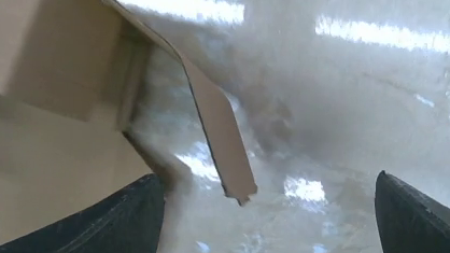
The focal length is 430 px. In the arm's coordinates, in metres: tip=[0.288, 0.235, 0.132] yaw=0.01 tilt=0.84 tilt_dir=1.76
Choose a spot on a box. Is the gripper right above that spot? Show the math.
Box: pixel (24, 149)
Where the gripper would land: (306, 151)
Gap right in the image ≈ -0.198 m
Gap up in the image ≈ -0.002 m
Image right, in the arm's axes = (cos(yaw), sin(yaw)) = (cos(0.01), sin(0.01)) = (1.000, 0.010)
Image up, in the arm's axes = (-sin(yaw), cos(yaw)) = (-0.010, 1.000)
Move = gap right * image right + gap up * image up = -0.198 * (1.000, 0.010) + (-0.002) * (-0.010, 1.000) = (-0.198, -0.004) m
Goal = tip + move = (0.288, 0.235) + (-0.198, -0.004) = (0.090, 0.231) m
Distance to move = sqrt((-0.198)^2 + (-0.004)^2) = 0.198 m
Lined up (within 0.02 m)? 0.198 >= 0.02, so no
